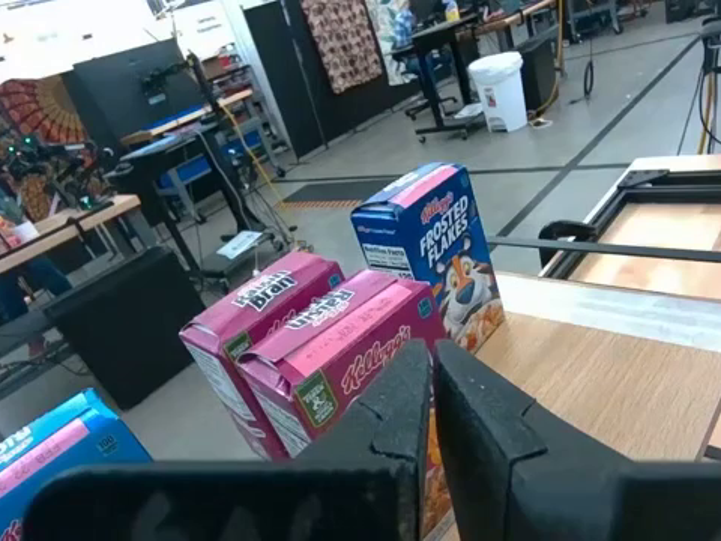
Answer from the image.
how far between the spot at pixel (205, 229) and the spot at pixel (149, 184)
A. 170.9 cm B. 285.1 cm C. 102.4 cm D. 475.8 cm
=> C. 102.4 cm
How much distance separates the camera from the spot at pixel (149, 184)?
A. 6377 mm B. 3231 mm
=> B. 3231 mm
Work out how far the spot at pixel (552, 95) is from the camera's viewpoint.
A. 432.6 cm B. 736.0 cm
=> A. 432.6 cm
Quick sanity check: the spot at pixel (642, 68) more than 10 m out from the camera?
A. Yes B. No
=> B. No
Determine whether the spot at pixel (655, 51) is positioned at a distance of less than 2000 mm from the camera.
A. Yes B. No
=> B. No
